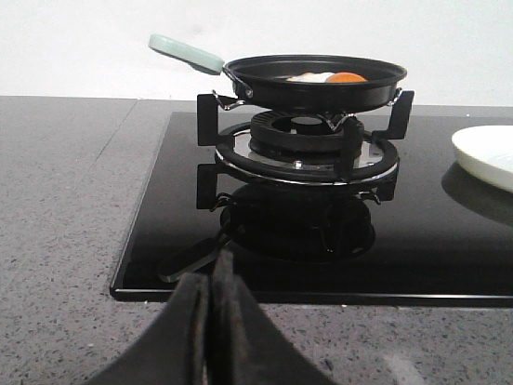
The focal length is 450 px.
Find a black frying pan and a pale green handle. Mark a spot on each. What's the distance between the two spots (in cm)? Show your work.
Black frying pan: pixel (262, 84), depth ~ 37.4 cm
Pale green handle: pixel (202, 60), depth ~ 36.9 cm
Difference across the image ~ 5.2 cm
Depth difference = 37.4 - 36.9 = 0.5 cm
Distance = sqrt(difference across the image**2 + depth difference**2) = sqrt(5.2**2 + 0.5**2) = 5.2 cm
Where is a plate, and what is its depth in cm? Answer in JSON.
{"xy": [485, 146], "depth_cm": 46.6}
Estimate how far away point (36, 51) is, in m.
0.677
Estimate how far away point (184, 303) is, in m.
0.102
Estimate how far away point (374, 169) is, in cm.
40.7
